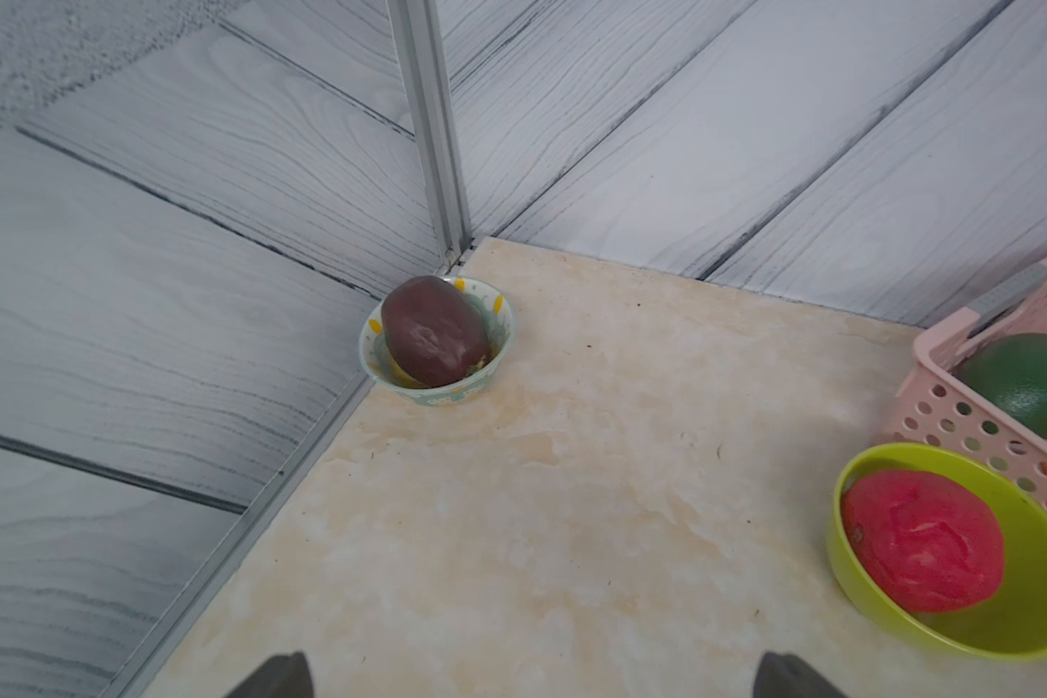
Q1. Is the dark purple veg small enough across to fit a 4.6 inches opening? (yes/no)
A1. yes

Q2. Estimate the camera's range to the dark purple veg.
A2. Its depth is about 13.4 inches.

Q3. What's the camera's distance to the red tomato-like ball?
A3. Roughly 9.1 inches from the viewpoint.

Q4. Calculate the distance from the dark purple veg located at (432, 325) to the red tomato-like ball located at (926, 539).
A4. Roughly 11.8 inches.

